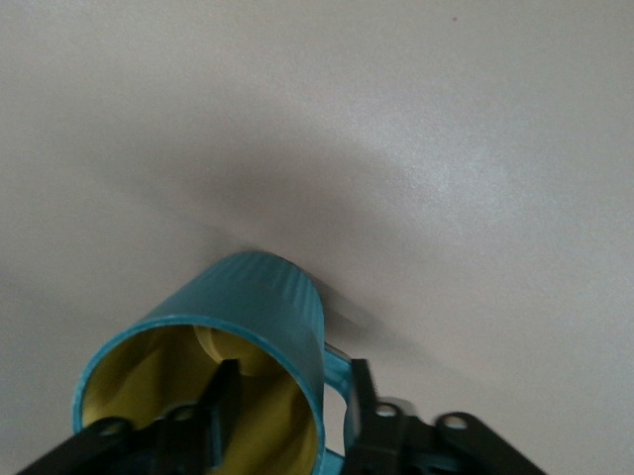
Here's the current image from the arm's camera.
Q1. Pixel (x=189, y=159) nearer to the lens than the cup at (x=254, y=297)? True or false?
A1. False.

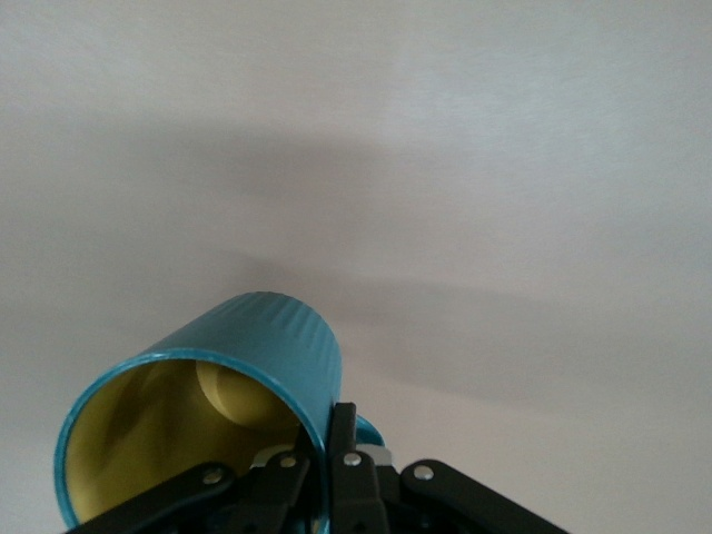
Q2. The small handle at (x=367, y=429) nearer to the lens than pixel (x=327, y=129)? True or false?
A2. True.

